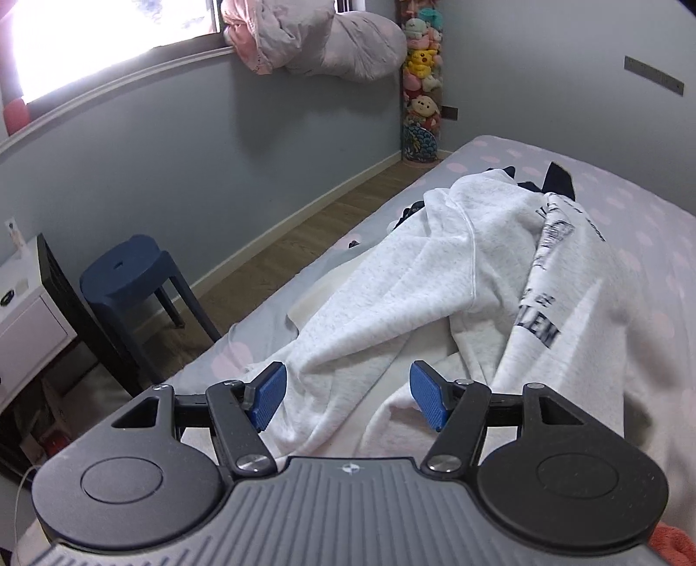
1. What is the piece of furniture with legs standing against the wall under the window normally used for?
It is normally used for sitting on.
2. What is the distance between the camera and pixel (385, 116) in inches? Roughly is fine.
70 inches, roughly.
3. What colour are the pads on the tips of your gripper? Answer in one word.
Blue
4. I'd like the distance from the camera to the spot at pixel (440, 296). Give it in inches. Roughly is fine.
10 inches, roughly.
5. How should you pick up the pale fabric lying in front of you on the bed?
Pinch a fold gently and lift slowly.
6. Depth estimate for the blue stool at pixel (131, 279), please. Give it in inches. Roughly is fine.
It's roughly 26 inches from the lens.
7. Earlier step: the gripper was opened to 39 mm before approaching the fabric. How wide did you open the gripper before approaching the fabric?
39 mm
